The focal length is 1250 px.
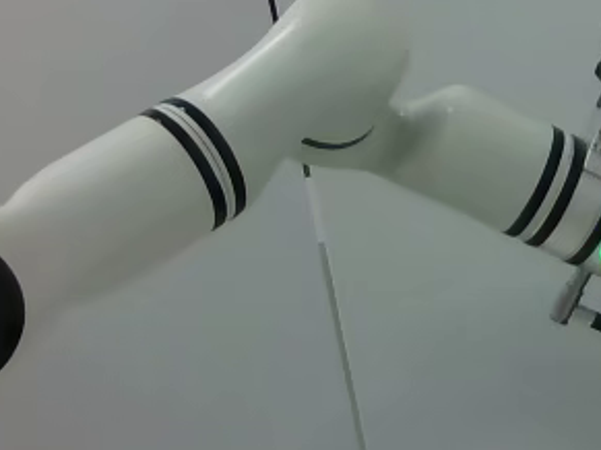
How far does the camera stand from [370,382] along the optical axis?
2.741ft

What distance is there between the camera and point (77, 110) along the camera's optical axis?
83.5 centimetres

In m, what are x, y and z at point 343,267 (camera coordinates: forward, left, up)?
(0.837, -0.029, -0.028)

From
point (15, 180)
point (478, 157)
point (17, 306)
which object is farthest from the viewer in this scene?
point (15, 180)

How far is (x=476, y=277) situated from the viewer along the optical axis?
0.84 metres

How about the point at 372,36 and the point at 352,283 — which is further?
the point at 352,283

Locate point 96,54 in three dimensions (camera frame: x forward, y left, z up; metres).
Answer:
(0.837, 0.130, 0.109)

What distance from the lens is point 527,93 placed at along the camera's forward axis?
84.2 cm

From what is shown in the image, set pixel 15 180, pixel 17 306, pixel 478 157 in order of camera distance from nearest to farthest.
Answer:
1. pixel 17 306
2. pixel 478 157
3. pixel 15 180

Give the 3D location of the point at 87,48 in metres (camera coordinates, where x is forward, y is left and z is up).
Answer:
(0.837, 0.135, 0.113)

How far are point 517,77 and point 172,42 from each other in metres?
0.23

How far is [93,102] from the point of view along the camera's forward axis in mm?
836

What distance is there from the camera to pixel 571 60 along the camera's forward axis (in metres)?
0.84

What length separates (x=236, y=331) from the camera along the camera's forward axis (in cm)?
83.5

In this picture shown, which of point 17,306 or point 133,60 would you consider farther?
point 133,60

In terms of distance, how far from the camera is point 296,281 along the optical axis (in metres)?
0.84

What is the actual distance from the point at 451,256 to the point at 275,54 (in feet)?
1.12

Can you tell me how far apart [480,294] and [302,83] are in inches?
13.75

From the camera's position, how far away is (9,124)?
2.736 ft

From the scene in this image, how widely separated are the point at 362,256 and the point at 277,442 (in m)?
0.14

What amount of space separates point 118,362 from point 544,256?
291 mm

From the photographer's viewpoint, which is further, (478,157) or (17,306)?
(478,157)

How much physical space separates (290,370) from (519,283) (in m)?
0.17
